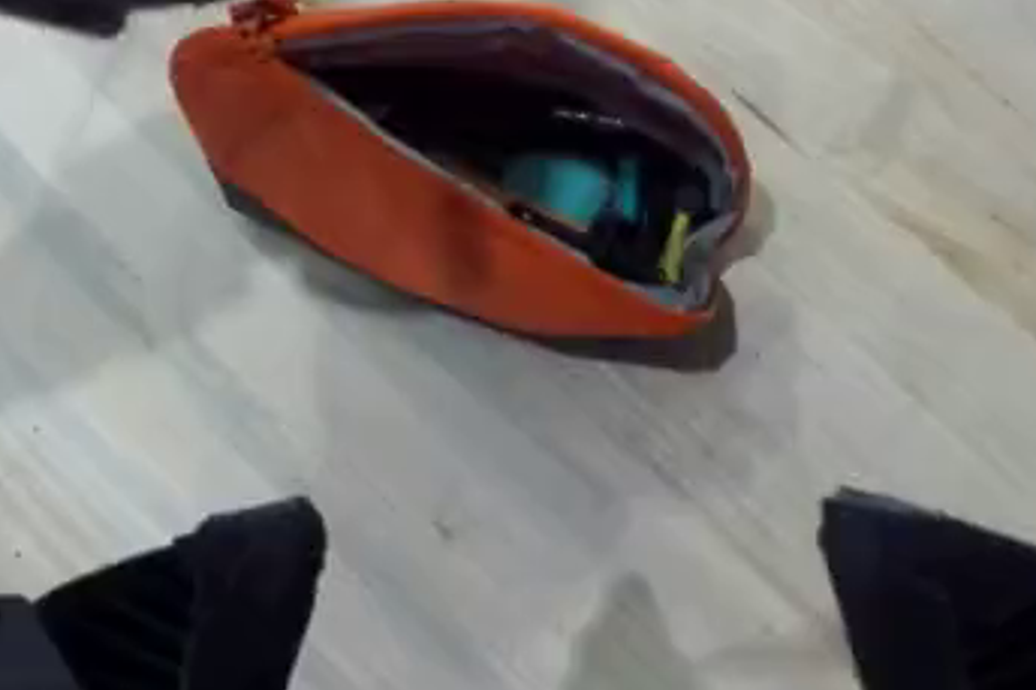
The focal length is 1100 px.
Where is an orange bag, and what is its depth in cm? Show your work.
Position in the image: (513, 73)
Endpoints: (185, 111), (746, 205)
Apparent size = √((746 − 185)² + (205 − 111)²) = 569 px
Physical size ≈ 22.1 cm
Distance = focal length × physical size ÷ apparent size = 1100 × 22.1 ÷ 569 = 42.7 cm
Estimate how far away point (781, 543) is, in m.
0.424
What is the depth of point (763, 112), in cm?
44.2
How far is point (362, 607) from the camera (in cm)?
45.5
